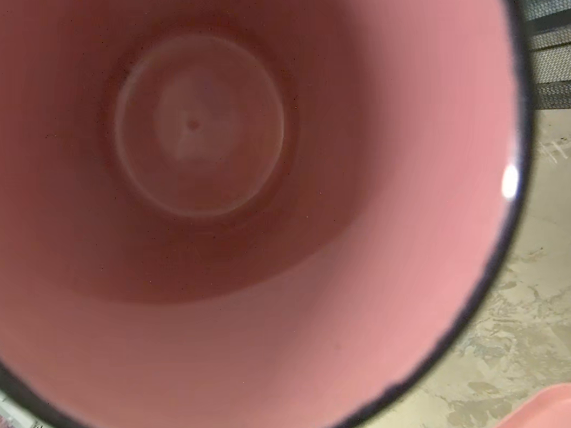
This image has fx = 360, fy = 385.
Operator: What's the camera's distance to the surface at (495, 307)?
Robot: 479 mm.
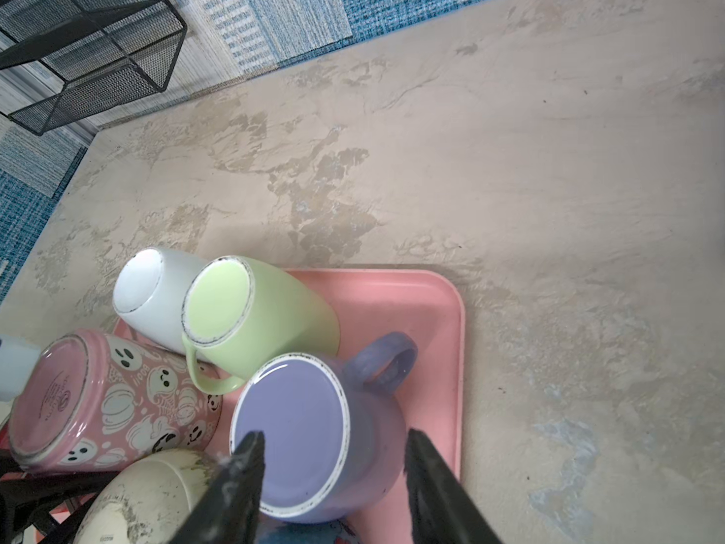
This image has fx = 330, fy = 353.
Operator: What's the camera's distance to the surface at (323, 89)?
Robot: 426 mm.
